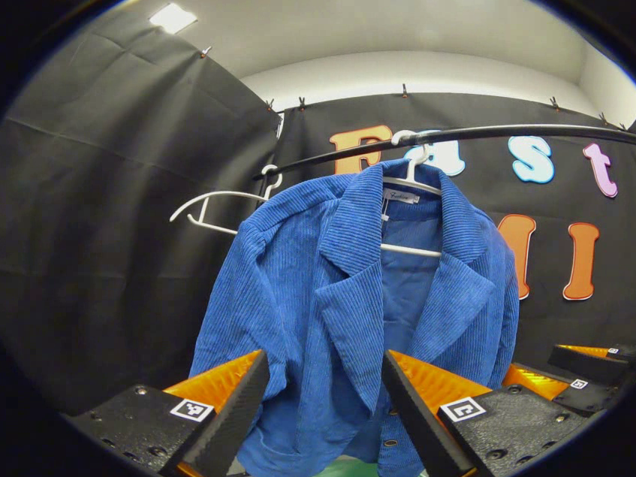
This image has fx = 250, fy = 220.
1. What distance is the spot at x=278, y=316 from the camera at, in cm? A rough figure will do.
24
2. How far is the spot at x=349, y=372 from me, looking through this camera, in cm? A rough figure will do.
22
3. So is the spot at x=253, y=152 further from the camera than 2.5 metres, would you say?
no
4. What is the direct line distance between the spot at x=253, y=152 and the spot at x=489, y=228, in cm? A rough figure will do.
99
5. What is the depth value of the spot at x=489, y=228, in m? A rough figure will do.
0.27
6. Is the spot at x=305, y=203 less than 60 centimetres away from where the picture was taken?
yes
